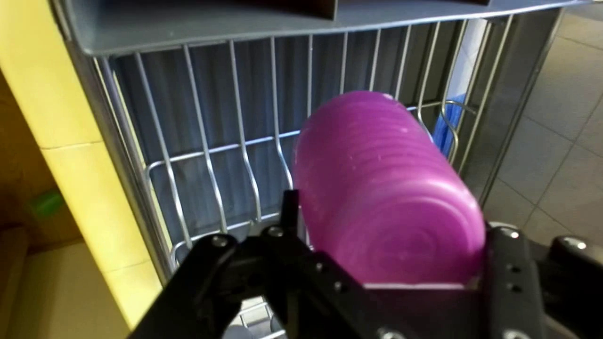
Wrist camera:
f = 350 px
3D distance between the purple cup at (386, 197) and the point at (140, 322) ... 3 inches
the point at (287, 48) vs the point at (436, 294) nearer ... the point at (436, 294)
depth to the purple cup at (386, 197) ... 5 inches
